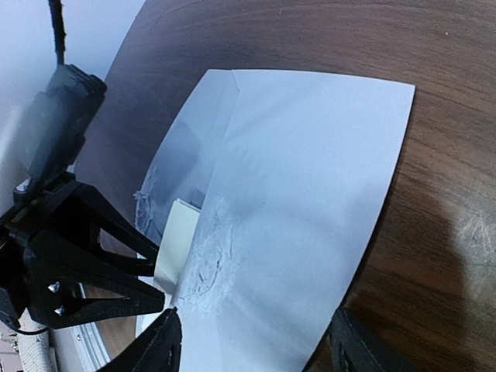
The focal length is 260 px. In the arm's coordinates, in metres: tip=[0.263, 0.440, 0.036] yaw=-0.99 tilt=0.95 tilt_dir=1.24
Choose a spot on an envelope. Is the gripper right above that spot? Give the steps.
Envelope: pixel (284, 155)
Going straight down, the gripper lands at: (283, 316)
Error right in the image ≈ 0.005 m
Error up in the image ≈ 0.073 m
Image right, in the arm's axes = (cos(yaw), sin(yaw)) = (cos(-0.99), sin(-0.99)) = (0.549, -0.836)
Image up, in the arm's axes = (-sin(yaw), cos(yaw)) = (0.836, 0.549)
Move = error right × image right + error up × image up = 0.005 × (0.549, -0.836) + 0.073 × (0.836, 0.549) = (0.064, 0.036) m
Goal = tip + move = (0.263, 0.440) + (0.064, 0.036) = (0.327, 0.476) m
Distance to move = √(0.064² + 0.036²) = 0.073 m
Lined up (within 0.02 m)? 0.073 ≥ 0.02, so no
